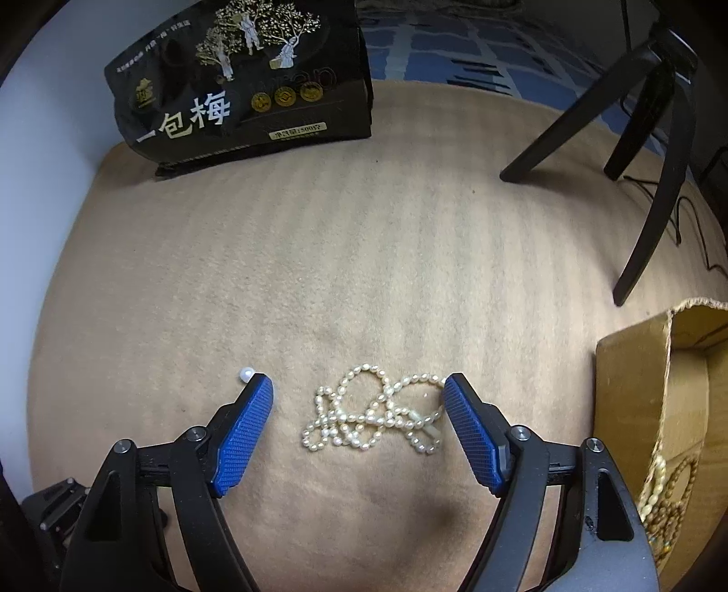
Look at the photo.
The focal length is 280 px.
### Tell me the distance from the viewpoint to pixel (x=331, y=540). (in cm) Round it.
11 centimeters

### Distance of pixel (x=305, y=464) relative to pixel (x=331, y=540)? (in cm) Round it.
5 centimeters

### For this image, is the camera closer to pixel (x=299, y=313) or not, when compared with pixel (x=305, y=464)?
no

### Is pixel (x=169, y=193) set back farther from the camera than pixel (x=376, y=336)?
yes

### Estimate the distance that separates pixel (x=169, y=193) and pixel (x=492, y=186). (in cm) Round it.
28 centimeters

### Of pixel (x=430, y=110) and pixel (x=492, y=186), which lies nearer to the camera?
pixel (x=492, y=186)

